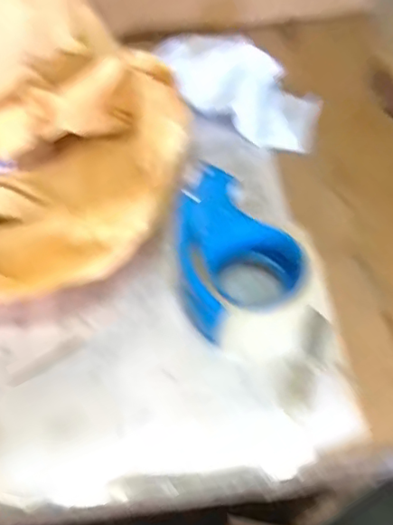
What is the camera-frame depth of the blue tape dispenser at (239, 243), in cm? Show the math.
Edge pixels: (184, 186), (298, 298)
Physical size across the view ≈ 13.9 cm
Size in the image = sqrt((298 - 184)^2 + (298 - 186)^2) = 160 px
Focal length ≈ 570 px
Distance from the camera = focal length * physical size / size in the image = 570 * 13.9 / 160 = 49.5 cm
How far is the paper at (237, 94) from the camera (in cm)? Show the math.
Edge pixels: (155, 47), (314, 136)
Physical size across the view ≈ 19.8 cm
Size in the image = sqrt((314 - 155)^2 + (136 - 47)^2) = 182 px
Distance from the camera = focal length * physical size / size in the image = 570 * 19.8 / 182 = 62.0 cm
